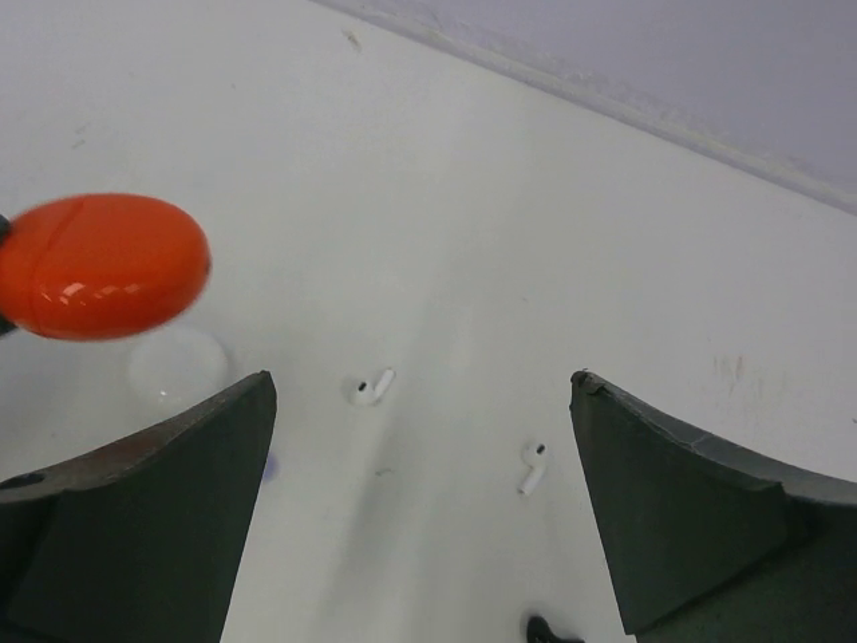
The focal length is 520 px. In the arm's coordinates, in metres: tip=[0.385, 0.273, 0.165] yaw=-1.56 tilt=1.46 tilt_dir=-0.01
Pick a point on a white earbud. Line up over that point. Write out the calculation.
White earbud: at (533, 456)
Spot straight below the gripper: (363, 507)
Error right in the image ≈ 0.098 m
Error up in the image ≈ 0.034 m
Image right, in the arm's axes = (cos(yaw), sin(yaw)) = (cos(-1.56), sin(-1.56)) = (0.011, -1.000)
Image up, in the arm's axes = (-sin(yaw), cos(yaw)) = (1.000, 0.011)
Move = error right × image right + error up × image up = 0.098 × (0.011, -1.000) + 0.034 × (1.000, 0.011) = (0.035, -0.098) m
Goal = tip + move = (0.385, 0.273) + (0.035, -0.098) = (0.420, 0.175) m
Distance to move = √(0.035² + (-0.098)²) = 0.104 m
Lined up before the move (within 0.02 m)? 0.104 ≥ 0.02, so no
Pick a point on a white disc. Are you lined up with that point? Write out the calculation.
White disc: at (180, 365)
Spot straight below the gripper: (363, 507)
Error right in the image ≈ -0.107 m
Error up in the image ≈ 0.069 m
Image right, in the arm's axes = (cos(yaw), sin(yaw)) = (cos(-1.56), sin(-1.56)) = (0.011, -1.000)
Image up, in the arm's axes = (-sin(yaw), cos(yaw)) = (1.000, 0.011)
Move = error right × image right + error up × image up = -0.107 × (0.011, -1.000) + 0.069 × (1.000, 0.011) = (0.068, 0.108) m
Goal = tip + move = (0.385, 0.273) + (0.068, 0.108) = (0.453, 0.381) m
Distance to move = √(0.068² + 0.108²) = 0.128 m
Lined up (within 0.02 m)? 0.128 ≥ 0.02, so no
